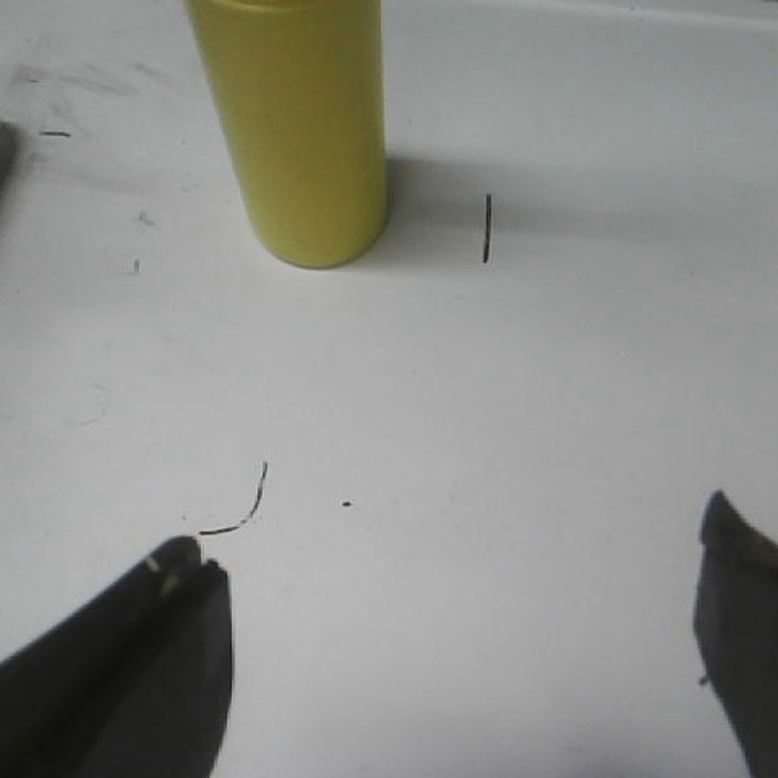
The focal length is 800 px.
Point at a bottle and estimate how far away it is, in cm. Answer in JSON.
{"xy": [294, 65], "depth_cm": 24.6}
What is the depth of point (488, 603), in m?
0.299
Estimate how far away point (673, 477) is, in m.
0.325
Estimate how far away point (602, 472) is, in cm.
32.4
